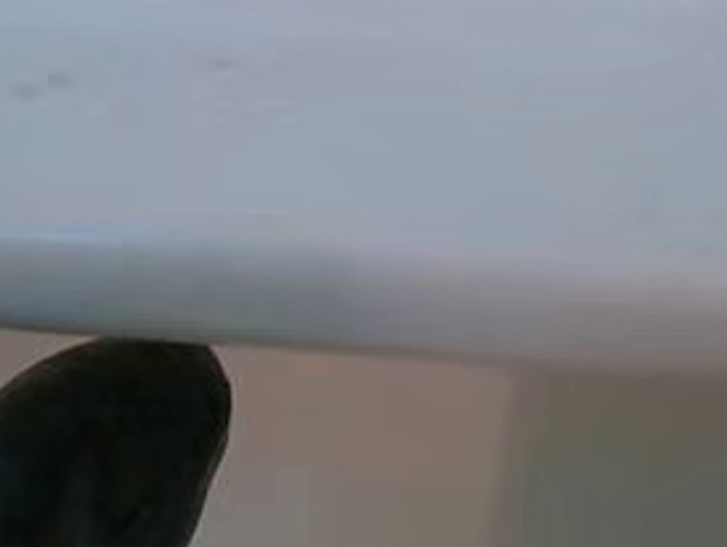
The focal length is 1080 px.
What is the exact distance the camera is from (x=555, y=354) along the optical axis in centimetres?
6.8

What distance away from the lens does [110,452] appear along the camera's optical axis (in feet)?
0.248

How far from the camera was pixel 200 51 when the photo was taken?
0.310 feet

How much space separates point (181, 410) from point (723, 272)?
4.3cm

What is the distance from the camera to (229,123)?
0.275 ft

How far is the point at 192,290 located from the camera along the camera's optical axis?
0.071m

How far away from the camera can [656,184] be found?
0.078 metres

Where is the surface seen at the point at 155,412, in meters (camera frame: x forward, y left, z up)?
(0.081, 0.015, -0.011)

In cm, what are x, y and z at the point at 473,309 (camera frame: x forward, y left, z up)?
(6.8, -0.7, -0.2)

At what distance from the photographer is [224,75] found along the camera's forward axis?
91 millimetres

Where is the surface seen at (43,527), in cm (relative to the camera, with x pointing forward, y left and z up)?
(6.8, 2.0, -1.6)

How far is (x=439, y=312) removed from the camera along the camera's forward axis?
0.224 feet

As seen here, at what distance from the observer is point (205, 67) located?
92 mm
